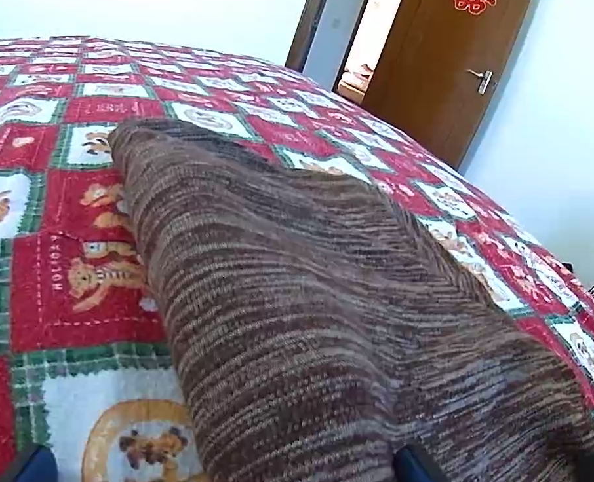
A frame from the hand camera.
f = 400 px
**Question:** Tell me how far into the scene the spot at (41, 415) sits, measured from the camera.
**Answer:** 96 mm

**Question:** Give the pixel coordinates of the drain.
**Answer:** not in the image

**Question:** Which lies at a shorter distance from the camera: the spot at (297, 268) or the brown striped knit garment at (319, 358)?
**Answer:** the brown striped knit garment at (319, 358)

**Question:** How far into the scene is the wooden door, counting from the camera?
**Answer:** 2138 mm

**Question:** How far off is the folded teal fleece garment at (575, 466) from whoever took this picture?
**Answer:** folded teal fleece garment not found

